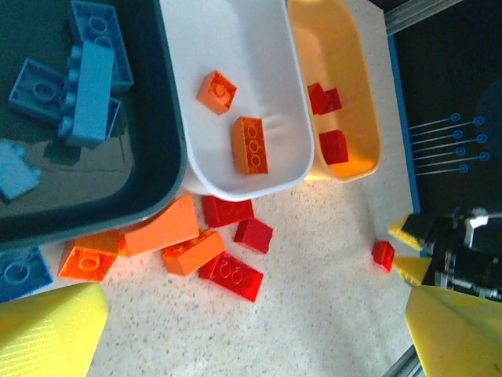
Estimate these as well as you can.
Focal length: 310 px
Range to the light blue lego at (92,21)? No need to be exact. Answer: Approximately 24 centimetres
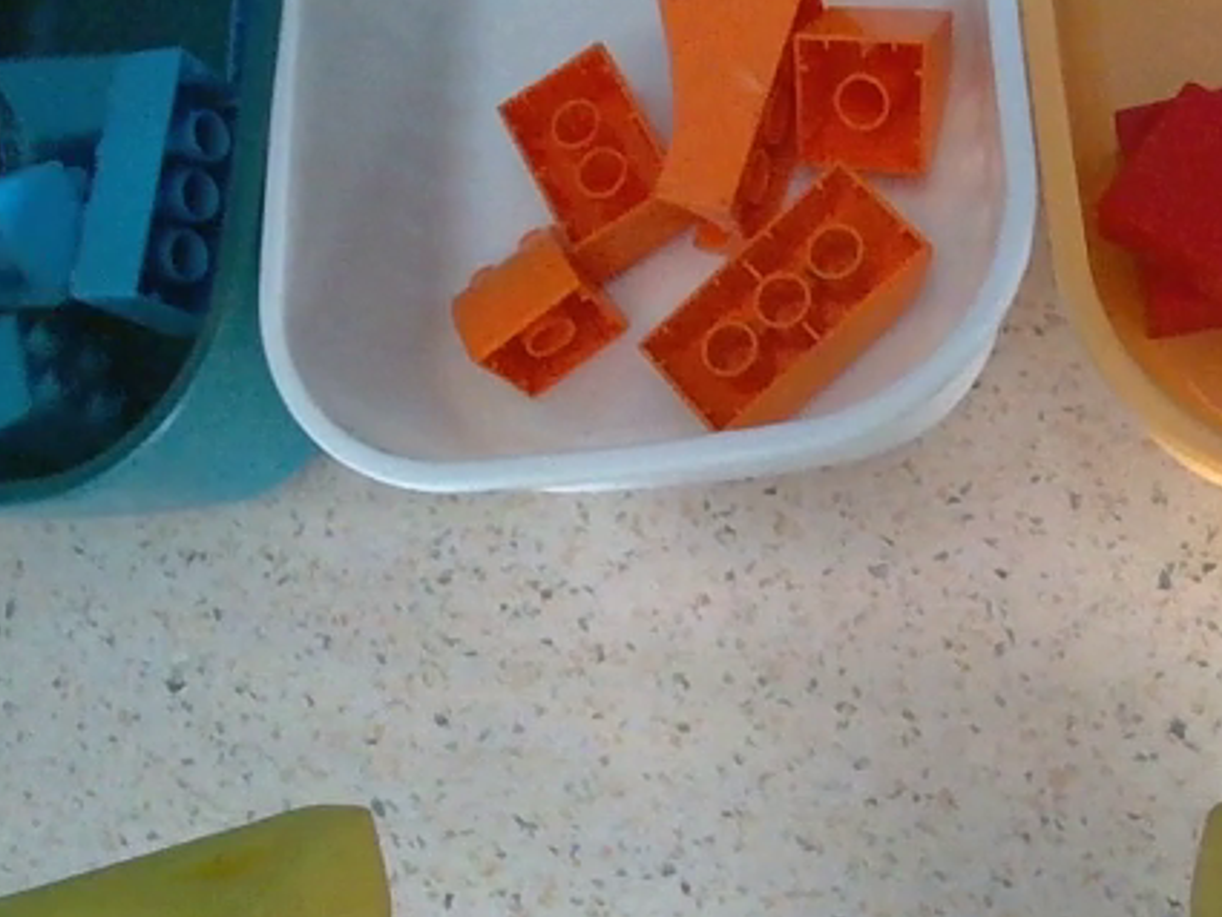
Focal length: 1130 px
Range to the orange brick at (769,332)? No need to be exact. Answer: Approximately 26 centimetres
